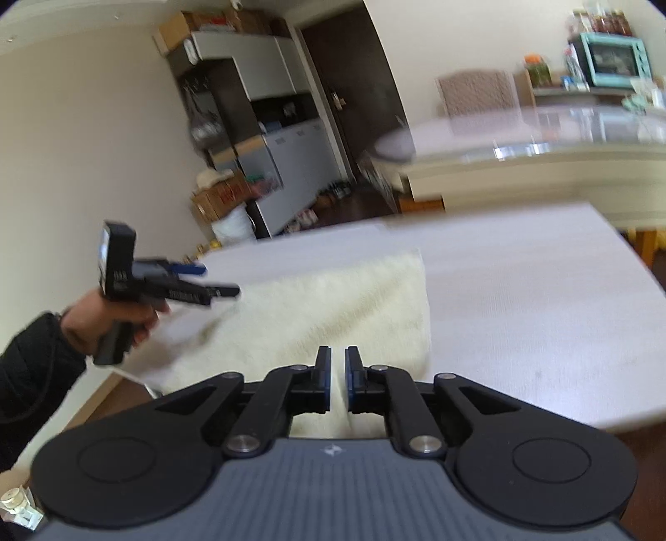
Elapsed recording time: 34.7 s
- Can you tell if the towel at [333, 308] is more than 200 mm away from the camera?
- Yep
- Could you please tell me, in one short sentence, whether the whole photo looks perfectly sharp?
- No, parts of the photo look somewhat soft or blurry.
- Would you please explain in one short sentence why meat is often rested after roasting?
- Resting helps the meat keep more of its juices when it is cut.
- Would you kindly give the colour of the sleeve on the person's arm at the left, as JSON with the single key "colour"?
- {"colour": "black"}
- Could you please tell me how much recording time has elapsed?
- 34.7 seconds
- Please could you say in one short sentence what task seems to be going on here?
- Hand-held grippers seem to be being used to handle or fold a cloth on a table.
